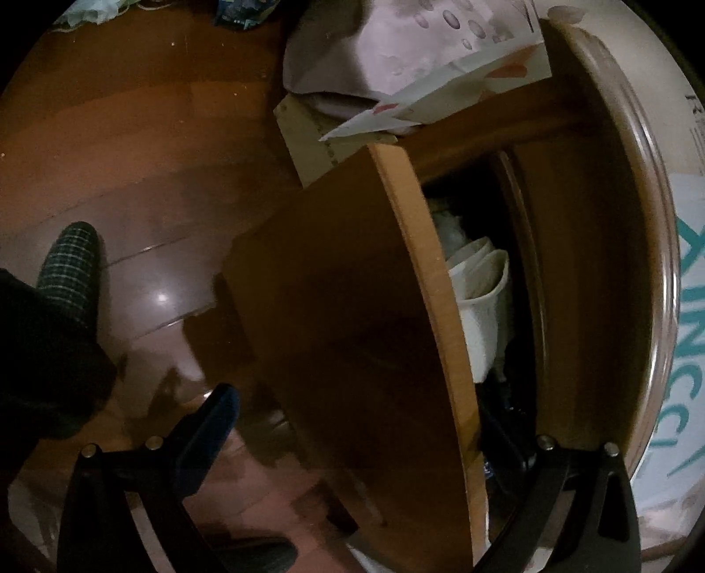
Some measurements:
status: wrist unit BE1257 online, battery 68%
depth from camera for pixel (289, 491)
I need it in mm.
Answer: 428 mm
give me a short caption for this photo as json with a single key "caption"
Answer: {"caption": "a gripper near the open door of a wooden cabinet, with someone in slippers standing nearby"}
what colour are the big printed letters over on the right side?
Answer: teal green
Where along the depth axis is the glossy wood floor at (153, 154), counting from the camera? I need it in mm.
Answer: 323 mm
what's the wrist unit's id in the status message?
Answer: the wrist unit's id is BE1257.
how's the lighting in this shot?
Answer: pretty dim
